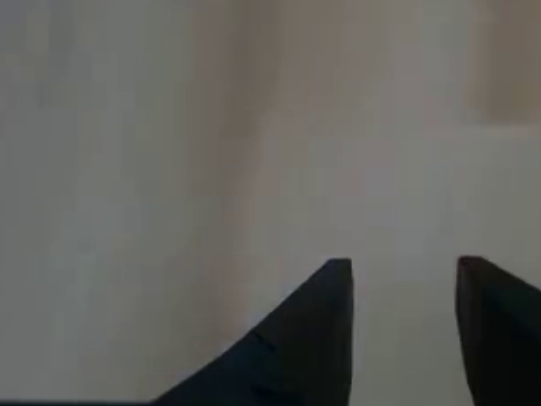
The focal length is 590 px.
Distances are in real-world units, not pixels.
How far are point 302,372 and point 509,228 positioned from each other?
0.11 m

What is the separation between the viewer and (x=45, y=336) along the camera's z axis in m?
0.18

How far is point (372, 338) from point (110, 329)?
0.247 ft

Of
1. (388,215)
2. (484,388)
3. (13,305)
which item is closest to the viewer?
(484,388)

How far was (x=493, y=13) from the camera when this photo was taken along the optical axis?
16.7 centimetres

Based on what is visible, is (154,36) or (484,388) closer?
(484,388)

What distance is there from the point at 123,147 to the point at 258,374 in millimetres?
133

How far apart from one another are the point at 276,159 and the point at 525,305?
104 millimetres

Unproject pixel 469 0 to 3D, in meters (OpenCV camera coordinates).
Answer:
(0.060, -0.061, 0.169)

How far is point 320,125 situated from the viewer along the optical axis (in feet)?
0.57

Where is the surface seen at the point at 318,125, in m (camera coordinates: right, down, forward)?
(0.015, -0.023, 0.173)

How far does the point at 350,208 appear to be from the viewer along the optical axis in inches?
6.56

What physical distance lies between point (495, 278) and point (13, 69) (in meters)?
0.17

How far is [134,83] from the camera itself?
0.621 feet

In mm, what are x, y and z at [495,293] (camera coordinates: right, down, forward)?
(33, 13, 84)

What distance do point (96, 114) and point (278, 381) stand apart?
0.479 feet

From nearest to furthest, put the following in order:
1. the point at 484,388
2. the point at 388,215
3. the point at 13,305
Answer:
1. the point at 484,388
2. the point at 388,215
3. the point at 13,305

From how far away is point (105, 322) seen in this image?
0.18m

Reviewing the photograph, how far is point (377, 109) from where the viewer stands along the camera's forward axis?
0.17m

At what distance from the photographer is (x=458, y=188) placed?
6.32 inches

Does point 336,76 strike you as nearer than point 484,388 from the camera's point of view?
No

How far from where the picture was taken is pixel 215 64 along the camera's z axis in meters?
0.18
